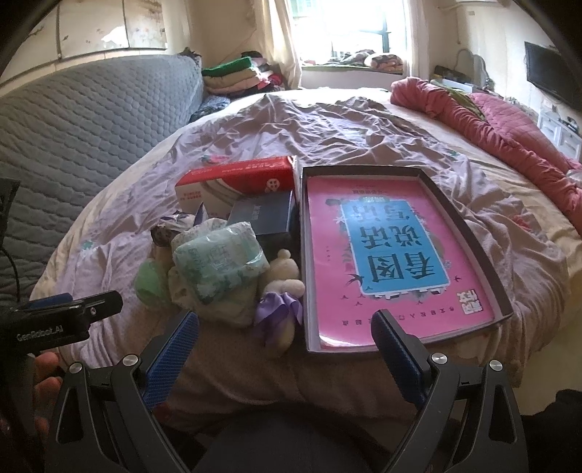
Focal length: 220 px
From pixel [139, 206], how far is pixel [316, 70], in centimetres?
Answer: About 287.3 cm apart.
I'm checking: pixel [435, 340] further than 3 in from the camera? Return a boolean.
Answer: true
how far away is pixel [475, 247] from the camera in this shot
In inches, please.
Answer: Maybe 8.2 in.
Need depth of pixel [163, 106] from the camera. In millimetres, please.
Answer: I'd say 887 mm.
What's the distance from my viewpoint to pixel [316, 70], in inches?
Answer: That's 84.8 in.
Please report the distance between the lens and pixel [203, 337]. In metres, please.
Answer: 0.198 m, roughly.
